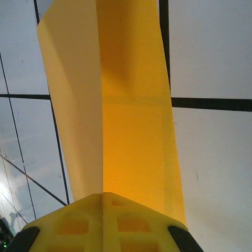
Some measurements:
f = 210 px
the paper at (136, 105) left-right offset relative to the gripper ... right 1.6 centimeters
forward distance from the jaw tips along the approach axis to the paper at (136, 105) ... 2.3 centimeters
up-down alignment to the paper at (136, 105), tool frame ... up 3.9 centimeters
